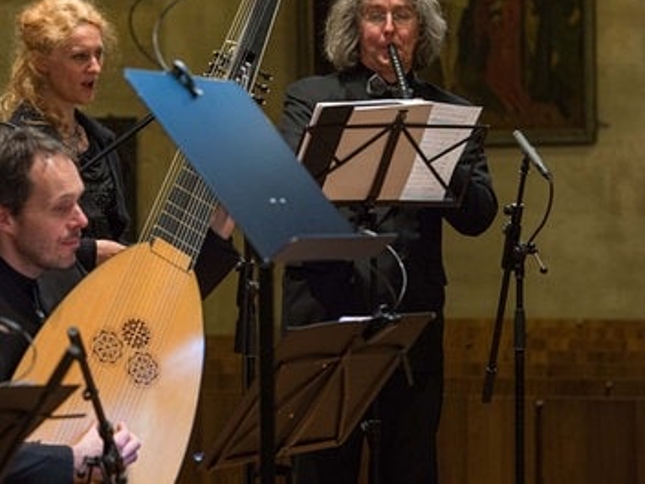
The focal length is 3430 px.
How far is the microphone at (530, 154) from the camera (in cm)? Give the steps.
Edge pixels: (513, 131), (551, 179)
Actual span across the view ≈ 20.8 cm
Span in pixels = sqrt((551 - 513)^2 + (179 - 131)^2) = 61 px
Distance from the camera = focal length * actual span / span in pixels = 3430 * 20.8 / 61 = 1169.6 cm
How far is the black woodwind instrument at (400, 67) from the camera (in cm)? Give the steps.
Edge pixels: (391, 42), (406, 98)
Actual span across the view ≈ 18.2 cm
Span in pixels = sqrt((406 - 391)^2 + (98 - 42)^2) = 58 px
Distance from the camera = focal length * actual span / span in pixels = 3430 * 18.2 / 58 = 1076.3 cm
